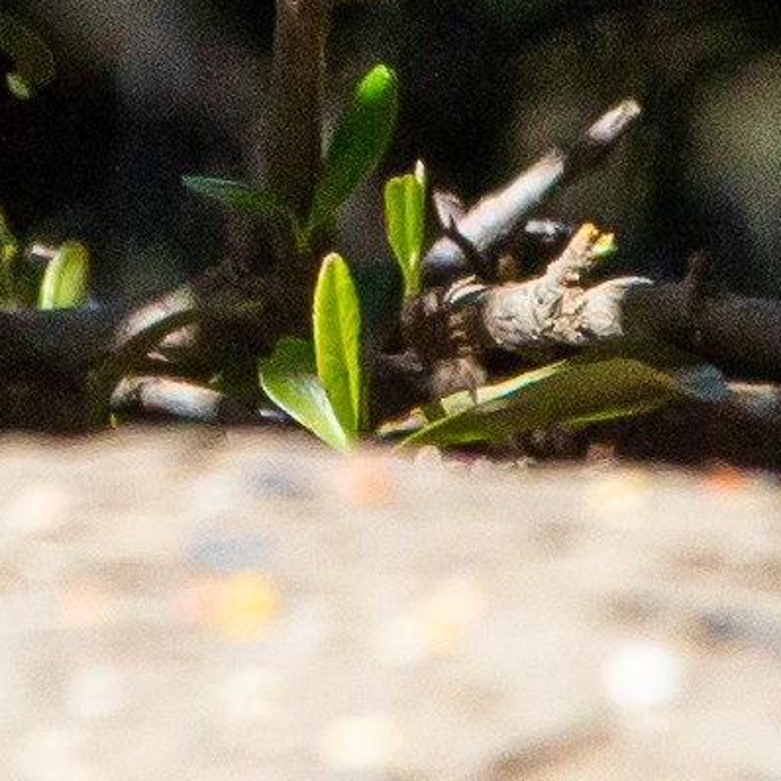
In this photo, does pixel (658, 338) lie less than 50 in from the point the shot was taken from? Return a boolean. true
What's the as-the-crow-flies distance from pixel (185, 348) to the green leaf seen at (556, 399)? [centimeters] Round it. 5
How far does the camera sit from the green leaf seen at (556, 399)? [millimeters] 605
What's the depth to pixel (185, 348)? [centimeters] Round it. 63
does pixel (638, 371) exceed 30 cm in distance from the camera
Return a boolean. true
